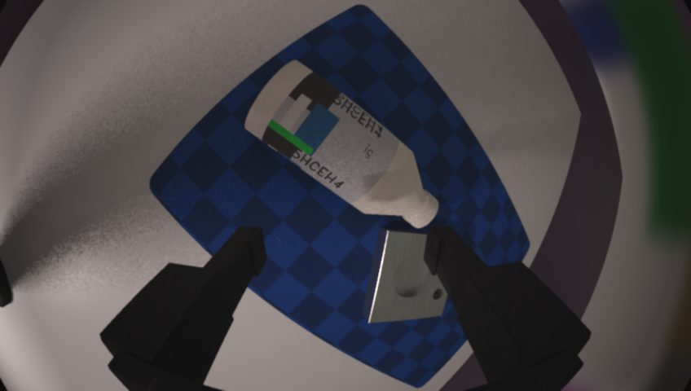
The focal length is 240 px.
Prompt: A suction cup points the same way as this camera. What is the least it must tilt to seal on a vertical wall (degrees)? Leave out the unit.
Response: 73

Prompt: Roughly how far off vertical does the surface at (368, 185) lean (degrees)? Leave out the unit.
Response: 57

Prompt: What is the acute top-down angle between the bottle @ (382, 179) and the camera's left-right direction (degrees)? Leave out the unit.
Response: 35

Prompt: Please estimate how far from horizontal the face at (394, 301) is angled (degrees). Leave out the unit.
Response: 0

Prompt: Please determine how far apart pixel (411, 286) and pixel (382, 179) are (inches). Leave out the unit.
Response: 5

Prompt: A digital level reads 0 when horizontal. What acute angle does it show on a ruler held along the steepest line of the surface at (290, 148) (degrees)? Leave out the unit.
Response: 59

